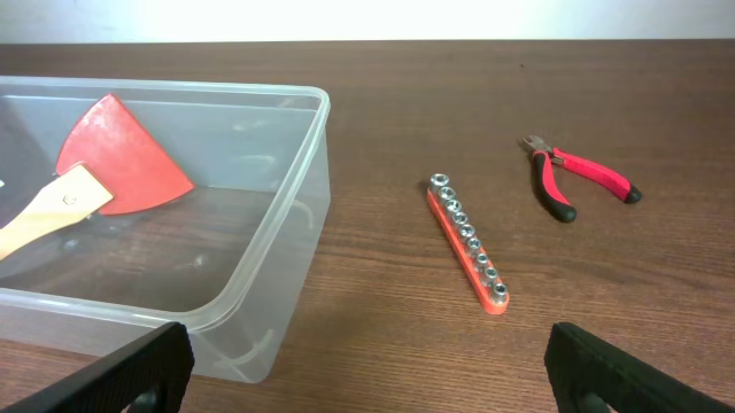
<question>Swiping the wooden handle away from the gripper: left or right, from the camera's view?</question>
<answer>left</answer>
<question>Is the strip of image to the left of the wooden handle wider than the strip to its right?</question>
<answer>no</answer>
